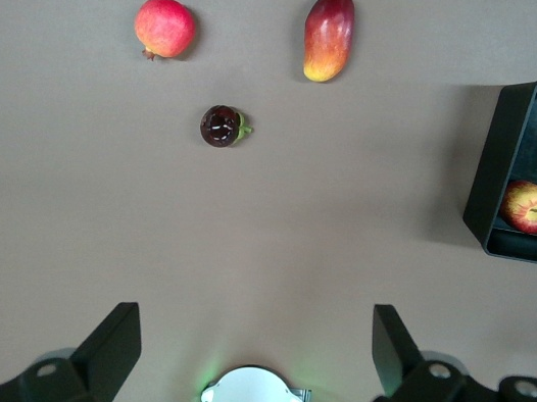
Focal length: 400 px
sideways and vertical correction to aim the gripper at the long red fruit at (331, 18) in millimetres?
76 mm to the right, then 236 mm up
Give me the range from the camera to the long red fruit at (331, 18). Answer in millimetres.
517 mm
